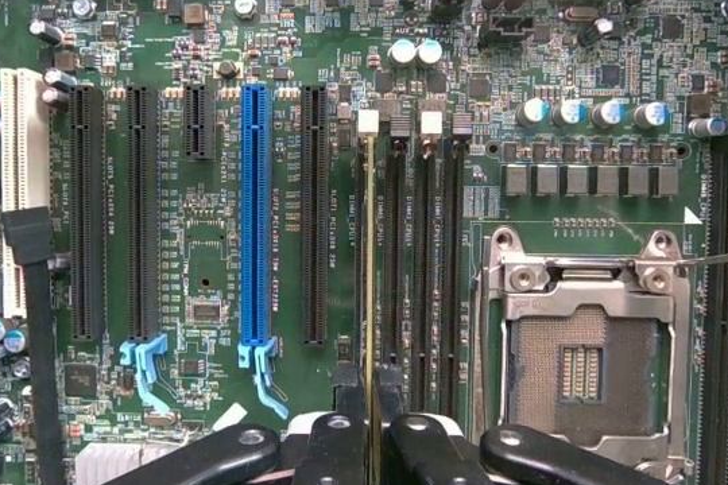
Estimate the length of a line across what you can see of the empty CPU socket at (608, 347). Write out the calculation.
Physical size ≈ 6.6 cm
Opposite edges: (504, 344), (688, 350)
Apparent size = √((688 - 504)² + (350 - 344)²) = 184 px
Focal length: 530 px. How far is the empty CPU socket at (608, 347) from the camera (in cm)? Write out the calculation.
Depth = focal length × physical size / apparent size = 530 × 6.6 / 184 = 19.0 cm
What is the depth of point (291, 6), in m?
0.19
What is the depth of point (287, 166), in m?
0.19
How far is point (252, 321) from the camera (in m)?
0.18
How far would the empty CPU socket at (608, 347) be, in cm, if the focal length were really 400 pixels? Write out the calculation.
Depth = focal length × physical size / apparent size = 400 × 6.6 / 184 = 14.3 cm
